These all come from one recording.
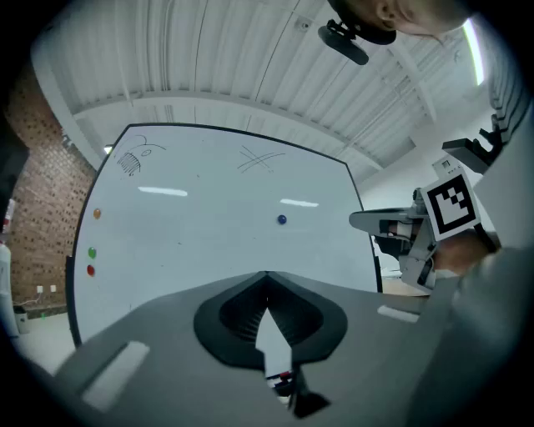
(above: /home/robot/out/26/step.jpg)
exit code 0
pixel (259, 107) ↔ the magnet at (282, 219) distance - 1.630 m.
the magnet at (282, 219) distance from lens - 0.389 m.
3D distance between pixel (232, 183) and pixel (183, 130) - 0.327 m.
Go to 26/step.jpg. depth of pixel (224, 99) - 1.139 m.
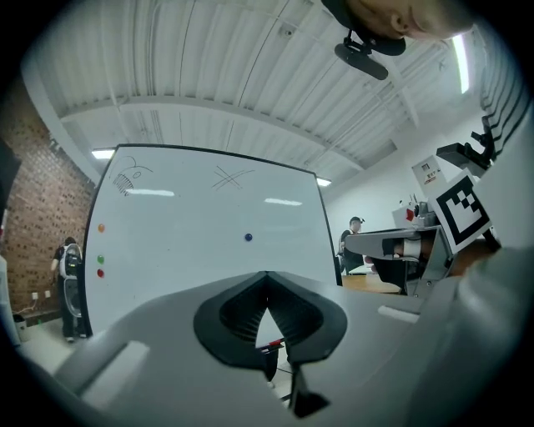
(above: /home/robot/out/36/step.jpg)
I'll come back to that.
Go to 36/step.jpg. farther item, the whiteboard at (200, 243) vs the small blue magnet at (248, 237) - The small blue magnet.
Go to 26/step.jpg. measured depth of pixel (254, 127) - 1.616 m.
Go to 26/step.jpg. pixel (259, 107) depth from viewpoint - 1.295 m.
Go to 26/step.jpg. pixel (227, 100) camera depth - 1.149 m.
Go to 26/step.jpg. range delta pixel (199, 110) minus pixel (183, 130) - 0.838 m.
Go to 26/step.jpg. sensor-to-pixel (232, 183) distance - 0.383 m.
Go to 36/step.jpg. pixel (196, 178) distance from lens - 0.487 m.
